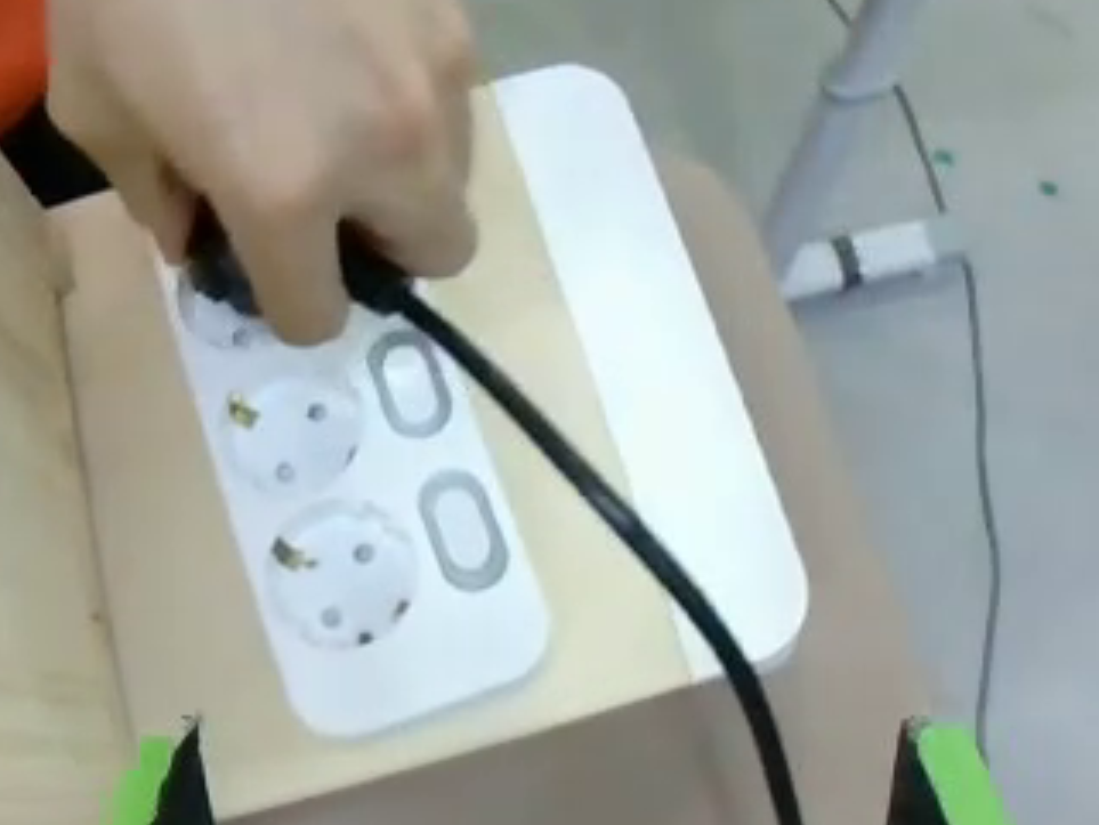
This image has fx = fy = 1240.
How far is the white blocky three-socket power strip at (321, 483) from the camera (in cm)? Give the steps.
Real size: about 6.7 cm
Edges: (229, 514), (476, 432)
Size in pixels = sqrt((476 - 229)^2 + (514 - 432)^2) = 260 px
Distance = focal length * real size / size in pixels = 1240 * 6.7 / 260 = 32.0 cm
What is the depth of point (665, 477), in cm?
35.3
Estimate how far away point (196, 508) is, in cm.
34.9
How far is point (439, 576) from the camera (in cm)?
30.6
